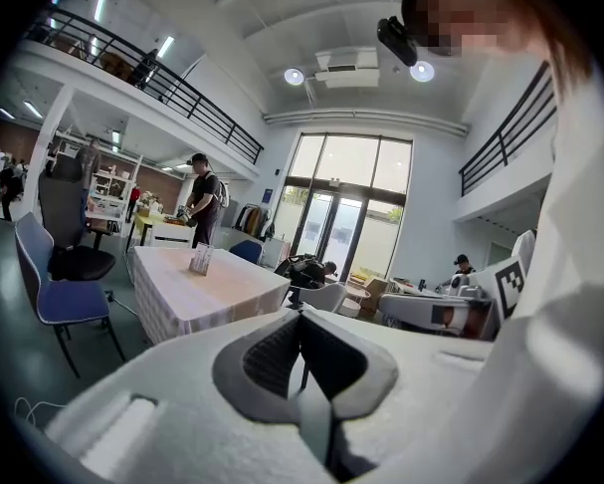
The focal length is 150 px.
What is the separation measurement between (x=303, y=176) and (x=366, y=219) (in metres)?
2.23

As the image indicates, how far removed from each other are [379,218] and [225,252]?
3629 mm

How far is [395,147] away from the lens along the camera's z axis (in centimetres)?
343.6

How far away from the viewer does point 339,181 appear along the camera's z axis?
12.817 ft

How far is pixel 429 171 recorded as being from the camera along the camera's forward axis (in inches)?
112.63

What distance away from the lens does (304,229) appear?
424.4 centimetres

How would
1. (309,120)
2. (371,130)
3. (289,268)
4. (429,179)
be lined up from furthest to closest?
1. (309,120)
2. (371,130)
3. (429,179)
4. (289,268)

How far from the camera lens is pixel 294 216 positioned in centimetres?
439.3

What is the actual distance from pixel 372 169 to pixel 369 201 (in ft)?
3.08

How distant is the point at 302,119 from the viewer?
397.9cm

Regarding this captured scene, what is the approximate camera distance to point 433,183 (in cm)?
282.5

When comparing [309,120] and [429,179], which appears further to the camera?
[309,120]

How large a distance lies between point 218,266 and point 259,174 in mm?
4658

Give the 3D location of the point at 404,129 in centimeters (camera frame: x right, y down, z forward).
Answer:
(282.5, -305.2, 305.5)

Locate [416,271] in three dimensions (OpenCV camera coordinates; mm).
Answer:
(2591, 679, 2915)

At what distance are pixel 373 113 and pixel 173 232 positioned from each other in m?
4.97

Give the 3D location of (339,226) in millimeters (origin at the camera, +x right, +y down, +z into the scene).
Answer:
(1010, -412, 3933)

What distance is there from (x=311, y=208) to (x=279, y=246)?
1.42 metres

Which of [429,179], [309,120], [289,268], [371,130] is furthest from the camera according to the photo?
[309,120]

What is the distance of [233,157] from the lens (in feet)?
12.16

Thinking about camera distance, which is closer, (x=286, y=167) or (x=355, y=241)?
(x=355, y=241)

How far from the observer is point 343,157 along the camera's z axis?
13.131 ft

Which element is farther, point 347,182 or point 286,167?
point 286,167
